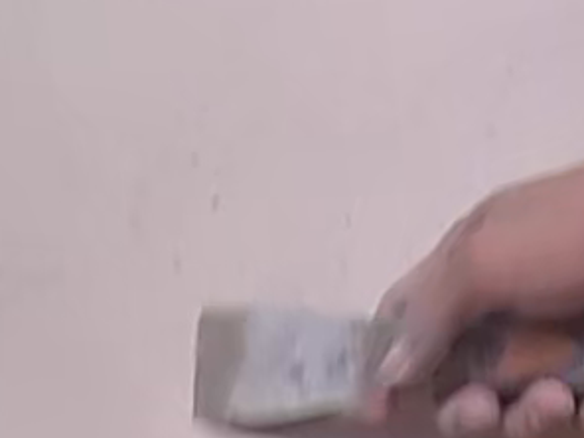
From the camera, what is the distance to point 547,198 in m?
0.380

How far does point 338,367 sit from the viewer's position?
456 millimetres

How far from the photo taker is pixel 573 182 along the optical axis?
38.1cm

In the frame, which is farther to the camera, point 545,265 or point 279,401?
point 279,401

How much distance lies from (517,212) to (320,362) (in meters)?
0.118

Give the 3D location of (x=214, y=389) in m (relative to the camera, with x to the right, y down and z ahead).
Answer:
(-0.032, 0.070, 0.484)

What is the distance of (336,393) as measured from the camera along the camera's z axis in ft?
1.494

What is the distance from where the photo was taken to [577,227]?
0.372 m

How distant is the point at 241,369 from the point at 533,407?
13.2cm

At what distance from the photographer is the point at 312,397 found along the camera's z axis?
456 mm

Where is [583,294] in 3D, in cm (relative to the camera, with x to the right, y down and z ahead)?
(9.6, 2.5, 37.9)

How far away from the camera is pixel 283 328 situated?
0.470 meters

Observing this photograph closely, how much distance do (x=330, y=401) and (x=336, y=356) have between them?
0.058ft

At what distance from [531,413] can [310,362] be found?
0.101 m

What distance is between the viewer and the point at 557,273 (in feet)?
1.233

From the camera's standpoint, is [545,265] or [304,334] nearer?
[545,265]

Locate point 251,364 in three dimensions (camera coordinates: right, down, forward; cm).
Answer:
(-1.6, 5.9, 47.6)

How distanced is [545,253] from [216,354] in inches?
6.50

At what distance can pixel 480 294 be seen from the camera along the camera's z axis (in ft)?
1.253

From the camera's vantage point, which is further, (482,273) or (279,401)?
(279,401)

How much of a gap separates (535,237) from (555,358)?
0.155 ft
